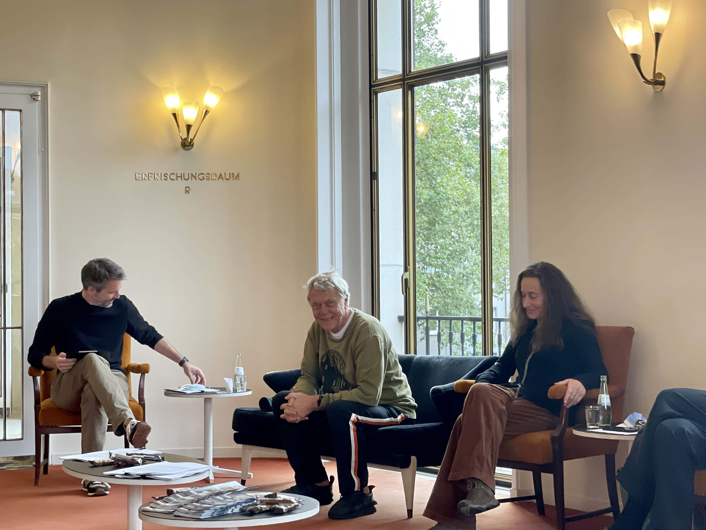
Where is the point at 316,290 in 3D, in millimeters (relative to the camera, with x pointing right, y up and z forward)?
(-187, -129, 3963)

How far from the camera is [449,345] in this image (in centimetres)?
502

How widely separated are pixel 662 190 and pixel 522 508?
1.74m

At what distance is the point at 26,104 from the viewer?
535cm

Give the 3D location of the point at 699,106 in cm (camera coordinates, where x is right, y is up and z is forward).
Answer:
(159, 73, 353)

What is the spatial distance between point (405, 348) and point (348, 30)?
2338mm

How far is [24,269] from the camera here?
208 inches

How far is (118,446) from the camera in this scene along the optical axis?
5352 mm

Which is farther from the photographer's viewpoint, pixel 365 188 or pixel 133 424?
pixel 365 188

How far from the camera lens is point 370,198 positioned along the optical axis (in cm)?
555

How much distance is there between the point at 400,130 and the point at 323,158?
58 cm

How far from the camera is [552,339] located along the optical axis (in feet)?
11.9

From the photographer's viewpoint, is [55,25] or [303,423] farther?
[55,25]

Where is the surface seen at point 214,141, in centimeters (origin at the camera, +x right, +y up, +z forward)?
(-101, 90, 559)

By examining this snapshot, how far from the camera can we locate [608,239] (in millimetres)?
3898

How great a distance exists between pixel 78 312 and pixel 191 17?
236cm

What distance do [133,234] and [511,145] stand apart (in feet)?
8.97

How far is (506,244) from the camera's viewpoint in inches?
185

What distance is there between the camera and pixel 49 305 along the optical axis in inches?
183

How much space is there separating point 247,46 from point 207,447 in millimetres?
2884
